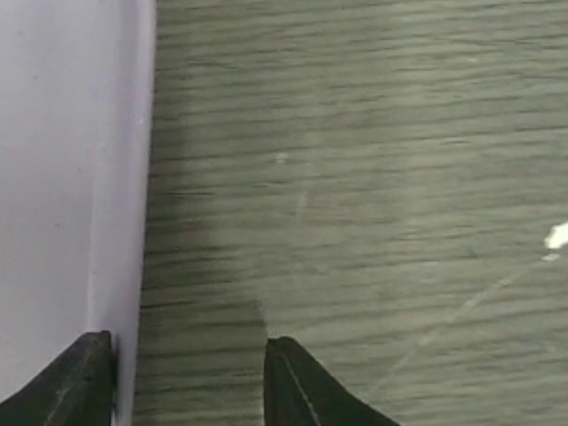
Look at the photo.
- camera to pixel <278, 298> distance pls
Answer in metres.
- About 0.157 metres.
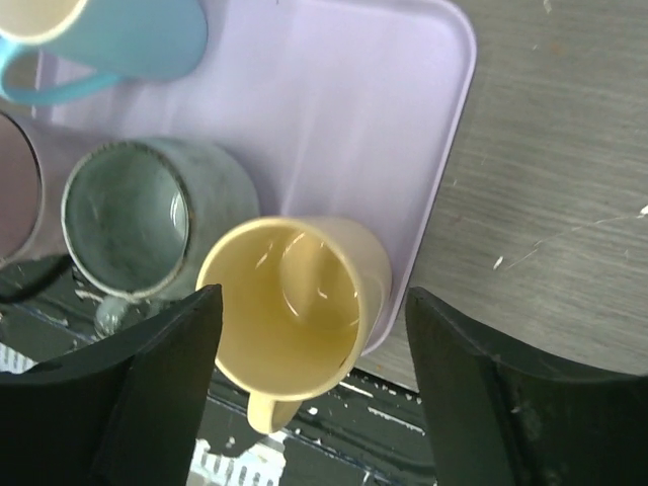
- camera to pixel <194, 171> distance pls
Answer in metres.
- About 0.199 metres.
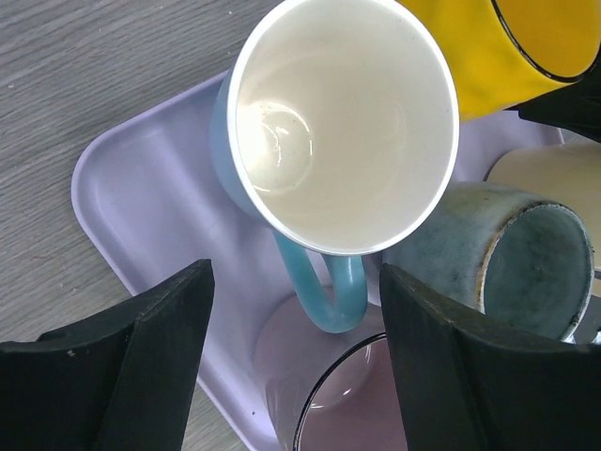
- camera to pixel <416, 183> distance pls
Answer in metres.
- About 0.136 metres.
